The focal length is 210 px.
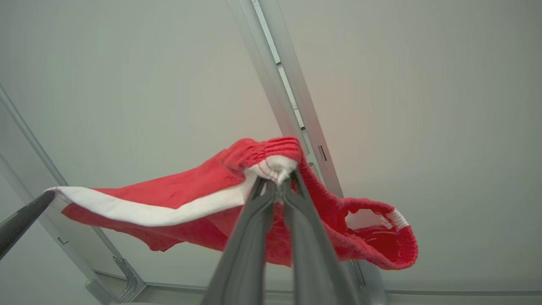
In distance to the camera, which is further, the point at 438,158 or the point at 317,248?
the point at 438,158

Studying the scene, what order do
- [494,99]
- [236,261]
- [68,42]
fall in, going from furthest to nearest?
[68,42], [494,99], [236,261]

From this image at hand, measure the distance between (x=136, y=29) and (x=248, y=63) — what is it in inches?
9.97

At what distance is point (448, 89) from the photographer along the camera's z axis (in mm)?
304

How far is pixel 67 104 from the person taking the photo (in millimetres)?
602

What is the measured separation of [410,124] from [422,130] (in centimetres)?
2.2

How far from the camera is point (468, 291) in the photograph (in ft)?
1.416

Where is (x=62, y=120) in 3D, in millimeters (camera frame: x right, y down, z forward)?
(-659, -101, 644)

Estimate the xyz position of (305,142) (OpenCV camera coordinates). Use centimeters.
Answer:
(7.2, -2.0, 42.1)

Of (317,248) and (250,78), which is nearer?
(317,248)

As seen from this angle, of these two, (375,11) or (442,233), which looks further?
(442,233)

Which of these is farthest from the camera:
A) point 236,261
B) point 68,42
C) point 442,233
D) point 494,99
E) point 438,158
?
point 68,42

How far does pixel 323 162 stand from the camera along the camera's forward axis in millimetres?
429

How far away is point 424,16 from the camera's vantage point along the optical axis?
0.277 m

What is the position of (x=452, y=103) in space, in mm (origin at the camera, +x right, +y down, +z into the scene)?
(279, -74, 311)

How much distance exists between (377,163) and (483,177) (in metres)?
0.168

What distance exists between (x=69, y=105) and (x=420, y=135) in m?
0.889

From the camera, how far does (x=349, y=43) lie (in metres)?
0.321

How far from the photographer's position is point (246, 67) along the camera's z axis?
38.2 cm

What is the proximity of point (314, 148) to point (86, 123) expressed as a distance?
67.1cm

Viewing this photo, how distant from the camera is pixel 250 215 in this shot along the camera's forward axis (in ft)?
0.237

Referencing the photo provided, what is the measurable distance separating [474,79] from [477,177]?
166 millimetres

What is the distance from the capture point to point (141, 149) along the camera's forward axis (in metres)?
0.583
